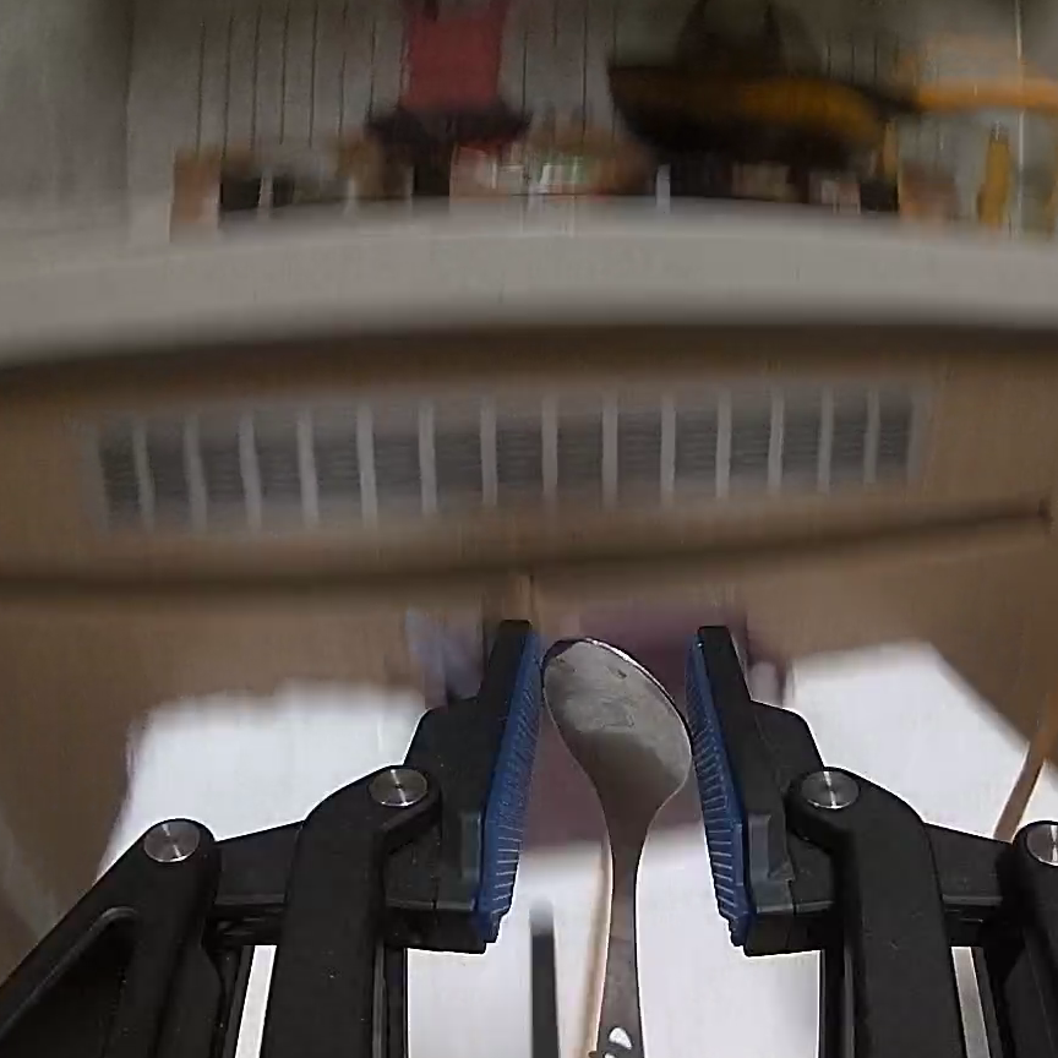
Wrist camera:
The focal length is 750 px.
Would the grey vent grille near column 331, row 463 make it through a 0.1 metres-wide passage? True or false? True.
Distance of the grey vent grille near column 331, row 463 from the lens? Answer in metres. The camera is separated from the grey vent grille near column 331, row 463 by 0.438 metres.
